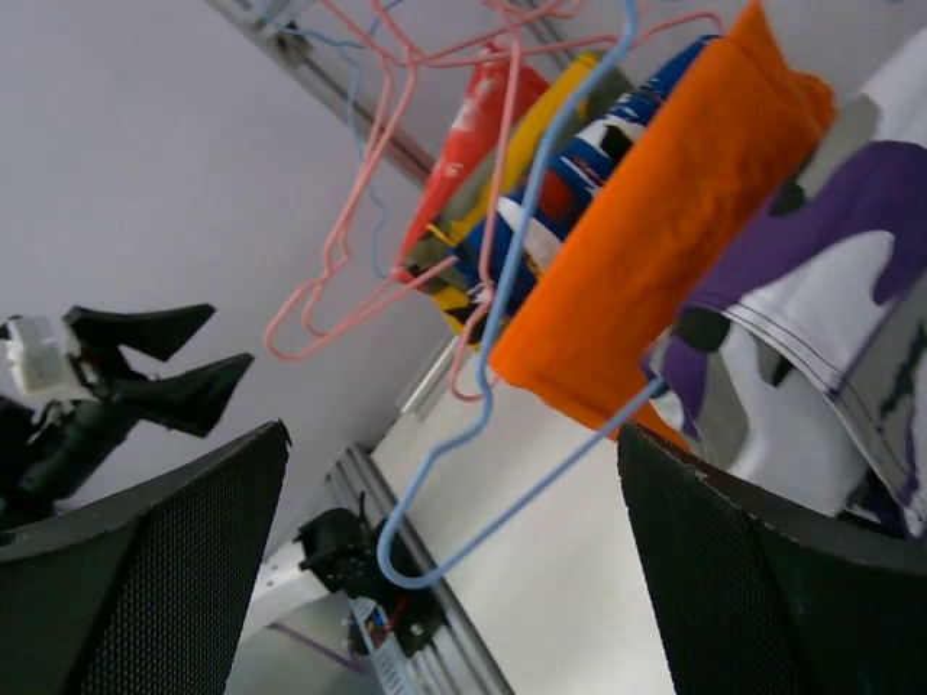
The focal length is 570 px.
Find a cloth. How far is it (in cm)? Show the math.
Location: (745, 116)
Endpoints: (543, 398), (784, 61)
Size in the image = √((784 − 543)² + (398 − 61)²) = 414 px
True size ≈ 26.1 cm
Distance = focal length × true size ÷ size in the image = 570 × 26.1 ÷ 414 = 35.9 cm
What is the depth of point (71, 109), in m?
0.662
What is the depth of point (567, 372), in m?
0.368
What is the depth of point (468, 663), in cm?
60.7
